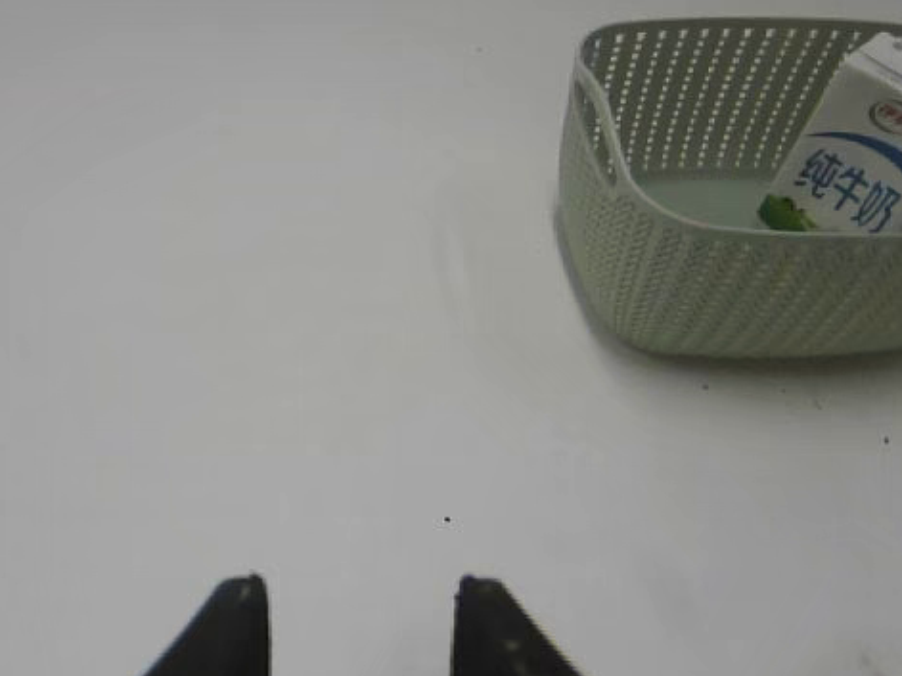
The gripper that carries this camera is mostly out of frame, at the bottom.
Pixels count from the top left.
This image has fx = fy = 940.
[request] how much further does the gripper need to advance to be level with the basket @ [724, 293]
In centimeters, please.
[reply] 25.7 cm.
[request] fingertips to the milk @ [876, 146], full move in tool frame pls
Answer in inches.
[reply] Right by 8.6 in, then up by 1.2 in, then forward by 12.2 in.
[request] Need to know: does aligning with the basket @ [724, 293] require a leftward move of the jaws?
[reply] No.
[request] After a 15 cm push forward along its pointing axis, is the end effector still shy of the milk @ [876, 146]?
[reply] Yes.
